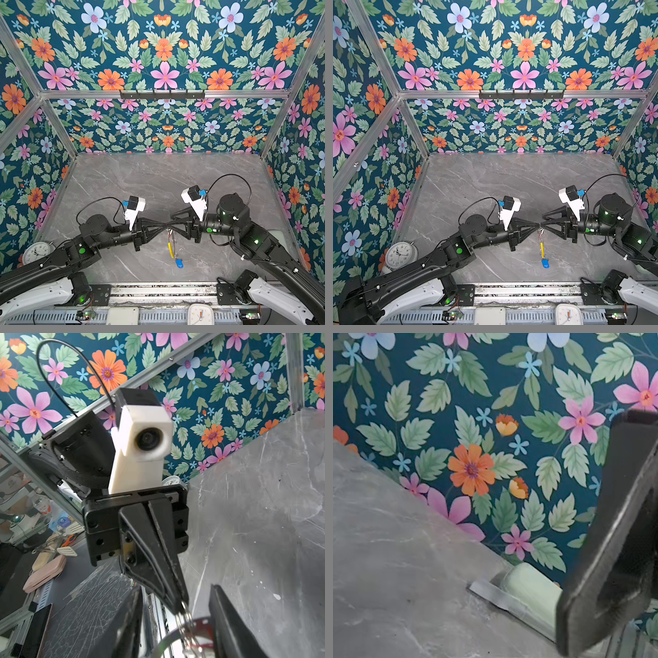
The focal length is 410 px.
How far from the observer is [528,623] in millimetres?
594

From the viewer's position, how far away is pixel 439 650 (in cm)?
50.4

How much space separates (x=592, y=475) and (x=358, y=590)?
0.373 metres

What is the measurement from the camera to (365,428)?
0.837m

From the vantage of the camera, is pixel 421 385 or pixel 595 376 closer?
pixel 595 376

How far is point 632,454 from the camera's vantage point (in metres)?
0.136

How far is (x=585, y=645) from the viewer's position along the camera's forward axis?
104mm

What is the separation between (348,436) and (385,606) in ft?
1.348

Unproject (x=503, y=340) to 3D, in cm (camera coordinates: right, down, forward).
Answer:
(2.0, -22.7, 69.3)

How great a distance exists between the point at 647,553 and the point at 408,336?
0.692 metres

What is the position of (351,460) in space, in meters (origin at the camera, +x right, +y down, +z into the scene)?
(-0.216, -0.048, 0.756)

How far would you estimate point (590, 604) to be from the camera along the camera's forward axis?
0.103 meters

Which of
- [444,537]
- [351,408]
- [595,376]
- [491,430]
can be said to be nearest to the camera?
[595,376]

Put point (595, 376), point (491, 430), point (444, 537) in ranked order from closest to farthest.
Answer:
1. point (595, 376)
2. point (444, 537)
3. point (491, 430)

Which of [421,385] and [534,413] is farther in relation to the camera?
[421,385]

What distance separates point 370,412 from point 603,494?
29.60 inches

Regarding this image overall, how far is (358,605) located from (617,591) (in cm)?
44.5

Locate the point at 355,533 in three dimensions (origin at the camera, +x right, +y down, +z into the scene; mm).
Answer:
(-173, 51, 614)

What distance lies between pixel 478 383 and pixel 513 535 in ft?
0.816

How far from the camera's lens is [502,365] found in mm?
705

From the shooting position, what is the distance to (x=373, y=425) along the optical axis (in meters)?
0.830

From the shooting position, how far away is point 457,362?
73.6 centimetres

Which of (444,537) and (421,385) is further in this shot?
(421,385)
